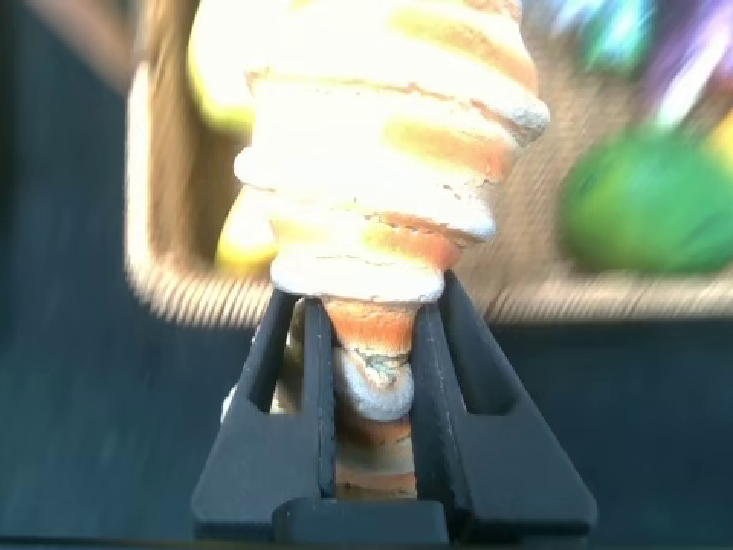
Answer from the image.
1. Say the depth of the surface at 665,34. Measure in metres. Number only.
0.247
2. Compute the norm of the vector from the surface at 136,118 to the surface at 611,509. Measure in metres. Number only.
0.284
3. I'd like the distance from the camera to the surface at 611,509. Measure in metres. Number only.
0.258
